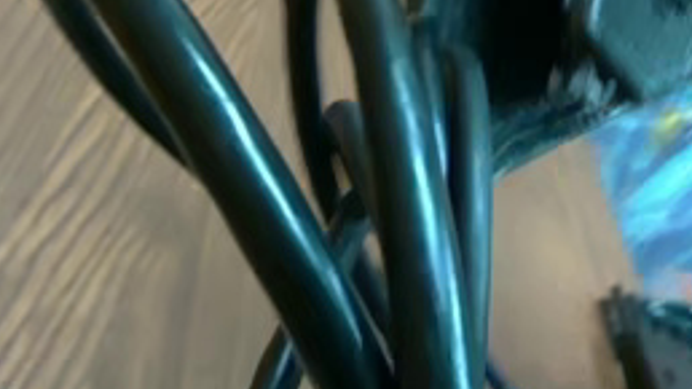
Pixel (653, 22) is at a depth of 0.124 m.
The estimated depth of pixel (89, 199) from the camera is 0.426 m.
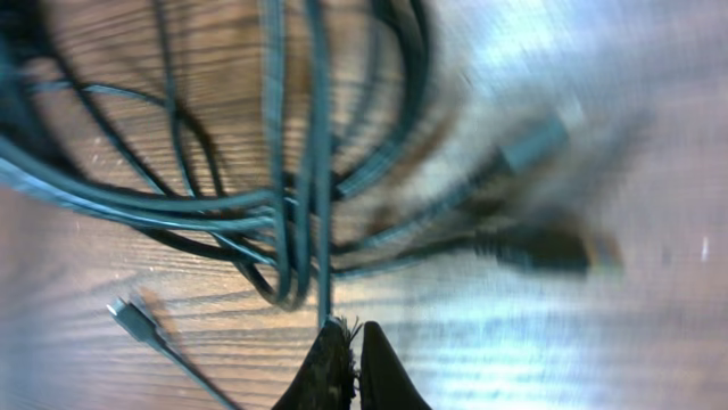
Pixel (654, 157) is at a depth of 0.121 m.
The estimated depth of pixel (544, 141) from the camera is 0.132 m.
